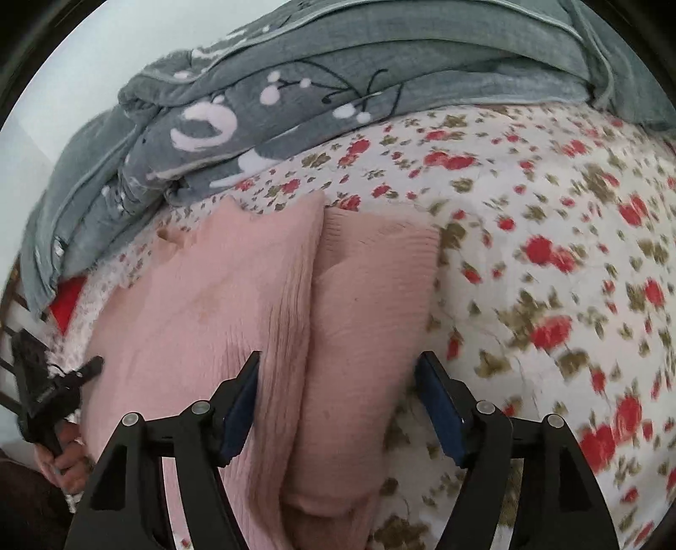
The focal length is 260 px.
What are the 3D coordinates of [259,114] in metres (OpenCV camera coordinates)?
(-0.088, -0.182, 0.220)

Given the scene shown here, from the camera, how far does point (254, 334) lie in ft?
0.367

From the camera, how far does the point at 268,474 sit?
0.078 m

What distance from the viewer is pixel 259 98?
207 millimetres

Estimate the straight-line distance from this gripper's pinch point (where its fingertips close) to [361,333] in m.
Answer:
0.035

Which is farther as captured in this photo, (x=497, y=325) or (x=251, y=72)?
(x=251, y=72)

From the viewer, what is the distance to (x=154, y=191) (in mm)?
308

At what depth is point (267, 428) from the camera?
0.279 ft

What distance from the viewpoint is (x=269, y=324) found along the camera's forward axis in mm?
103

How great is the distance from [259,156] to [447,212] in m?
0.221

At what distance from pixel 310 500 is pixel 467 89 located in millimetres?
320

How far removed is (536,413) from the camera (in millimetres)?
74

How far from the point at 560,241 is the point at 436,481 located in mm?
134

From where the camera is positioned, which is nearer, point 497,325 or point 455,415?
point 455,415

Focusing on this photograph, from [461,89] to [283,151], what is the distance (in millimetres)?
199

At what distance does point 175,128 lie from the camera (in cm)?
22.6

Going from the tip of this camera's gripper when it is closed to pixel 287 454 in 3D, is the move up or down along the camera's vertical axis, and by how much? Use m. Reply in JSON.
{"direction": "down", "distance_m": 0.026}

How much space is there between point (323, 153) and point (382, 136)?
61 millimetres

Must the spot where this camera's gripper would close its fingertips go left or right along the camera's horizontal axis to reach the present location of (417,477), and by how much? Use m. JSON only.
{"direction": "right", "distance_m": 0.029}

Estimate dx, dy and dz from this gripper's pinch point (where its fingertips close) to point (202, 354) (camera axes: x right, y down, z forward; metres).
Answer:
(-0.081, 0.001, 0.000)

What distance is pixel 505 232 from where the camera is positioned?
0.123 metres

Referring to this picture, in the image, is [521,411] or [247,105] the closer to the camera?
[521,411]

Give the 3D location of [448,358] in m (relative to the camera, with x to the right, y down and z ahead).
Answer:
(0.046, 0.031, 0.105)

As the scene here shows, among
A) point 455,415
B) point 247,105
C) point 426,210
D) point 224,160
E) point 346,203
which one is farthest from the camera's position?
point 224,160

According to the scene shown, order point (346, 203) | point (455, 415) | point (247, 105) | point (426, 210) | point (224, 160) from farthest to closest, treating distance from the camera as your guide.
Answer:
point (224, 160)
point (247, 105)
point (346, 203)
point (426, 210)
point (455, 415)

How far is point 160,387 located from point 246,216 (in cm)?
14.9

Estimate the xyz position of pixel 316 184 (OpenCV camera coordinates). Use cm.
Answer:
(-2.4, -9.1, 21.6)
